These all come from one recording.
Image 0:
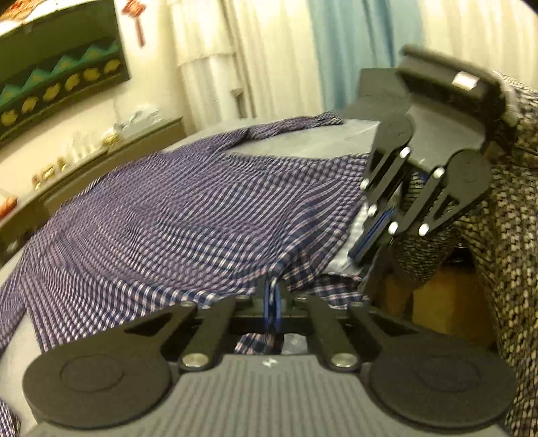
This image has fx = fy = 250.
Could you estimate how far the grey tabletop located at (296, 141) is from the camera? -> 0.53m
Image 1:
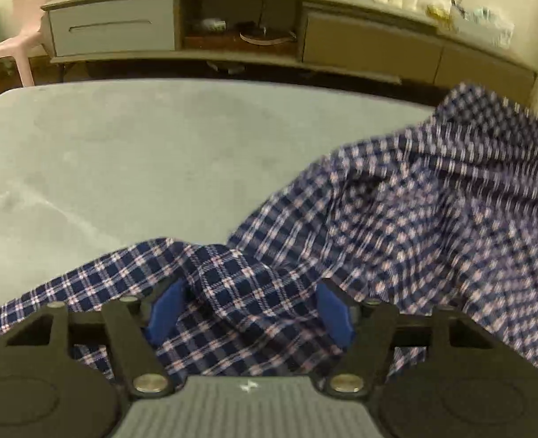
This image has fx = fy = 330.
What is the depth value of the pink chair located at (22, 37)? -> 1.14m
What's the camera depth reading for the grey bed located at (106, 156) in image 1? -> 0.25m
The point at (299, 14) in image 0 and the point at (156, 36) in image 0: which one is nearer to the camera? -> The point at (299, 14) in image 0
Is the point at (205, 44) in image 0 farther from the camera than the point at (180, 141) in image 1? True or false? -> True
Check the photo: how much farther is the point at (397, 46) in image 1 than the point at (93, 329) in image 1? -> 1.01m
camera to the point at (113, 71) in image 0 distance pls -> 1.26m
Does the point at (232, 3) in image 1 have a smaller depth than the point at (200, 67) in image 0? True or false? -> True
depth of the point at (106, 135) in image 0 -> 1.45m
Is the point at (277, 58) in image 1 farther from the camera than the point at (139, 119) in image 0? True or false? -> False
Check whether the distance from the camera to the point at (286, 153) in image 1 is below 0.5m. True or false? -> True
